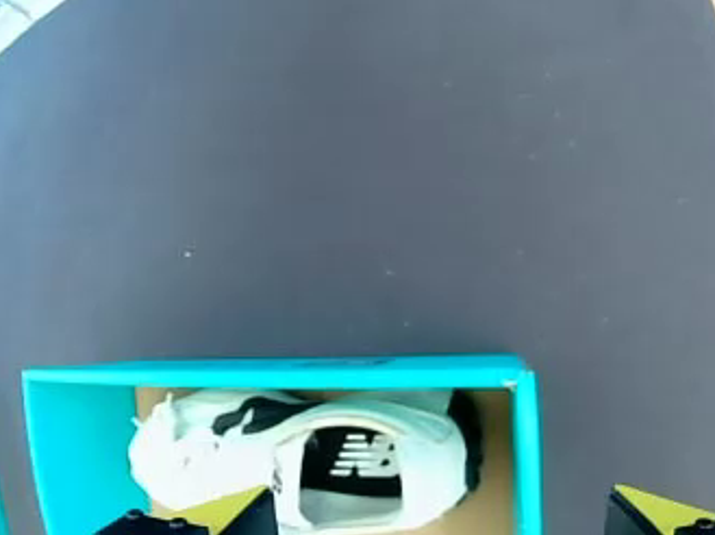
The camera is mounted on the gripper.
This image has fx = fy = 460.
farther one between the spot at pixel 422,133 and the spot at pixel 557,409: The spot at pixel 422,133.
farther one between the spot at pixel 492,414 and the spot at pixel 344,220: The spot at pixel 344,220.
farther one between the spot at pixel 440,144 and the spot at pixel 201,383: The spot at pixel 440,144.
